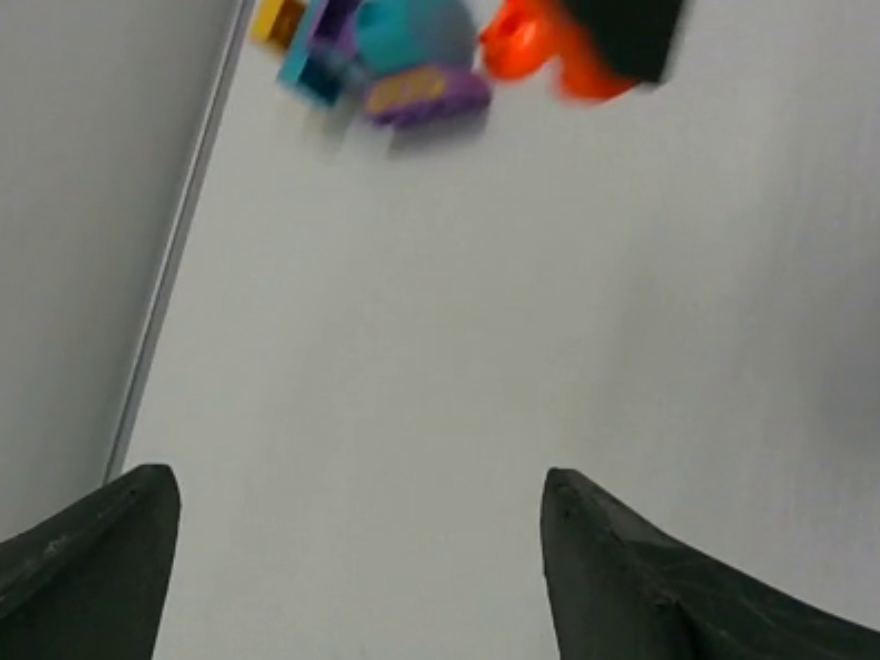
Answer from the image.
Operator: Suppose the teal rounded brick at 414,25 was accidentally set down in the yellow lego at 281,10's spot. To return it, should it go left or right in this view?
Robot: right
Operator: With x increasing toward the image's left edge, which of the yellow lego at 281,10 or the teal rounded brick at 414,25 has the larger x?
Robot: the yellow lego
